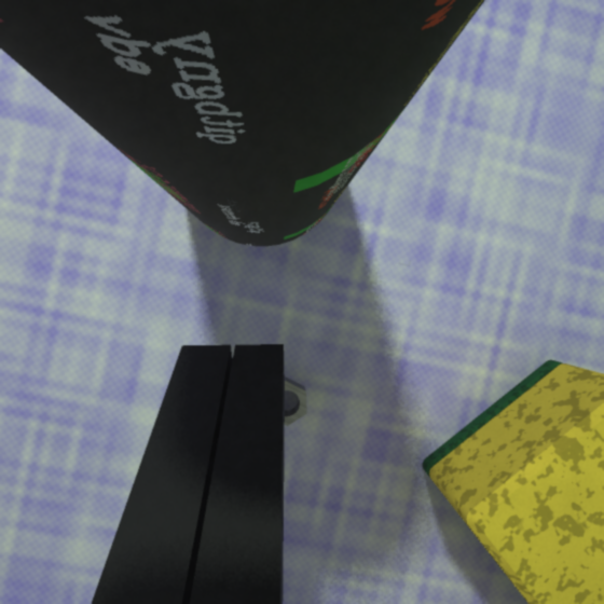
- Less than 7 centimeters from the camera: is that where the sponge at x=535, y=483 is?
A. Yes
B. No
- B.
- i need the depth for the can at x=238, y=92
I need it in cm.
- 2.7 centimeters
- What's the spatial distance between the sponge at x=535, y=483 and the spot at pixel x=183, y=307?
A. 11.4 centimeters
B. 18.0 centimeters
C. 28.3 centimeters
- A.
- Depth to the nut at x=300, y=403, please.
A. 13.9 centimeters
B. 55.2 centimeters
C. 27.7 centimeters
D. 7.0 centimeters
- A.
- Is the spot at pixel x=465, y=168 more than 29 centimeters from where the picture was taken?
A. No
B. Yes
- A.
